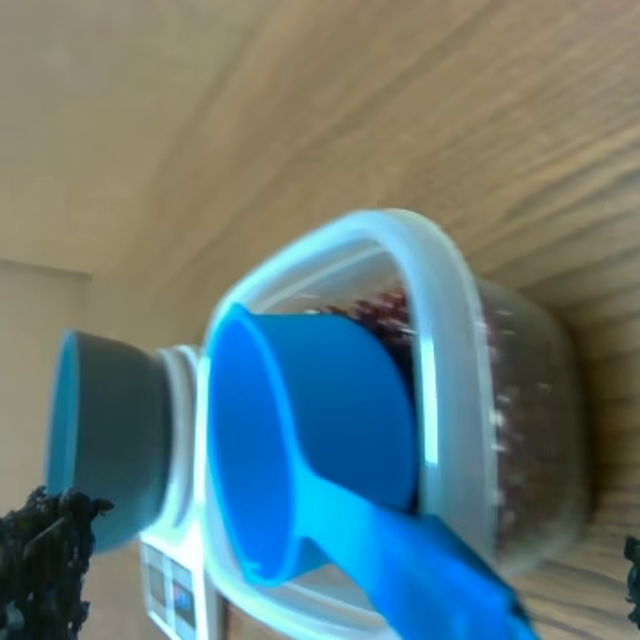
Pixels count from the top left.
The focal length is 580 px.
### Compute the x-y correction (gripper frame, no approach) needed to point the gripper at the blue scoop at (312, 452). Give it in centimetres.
left: 1.5, then down: 2.0

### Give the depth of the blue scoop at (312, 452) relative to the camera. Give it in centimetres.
14.5

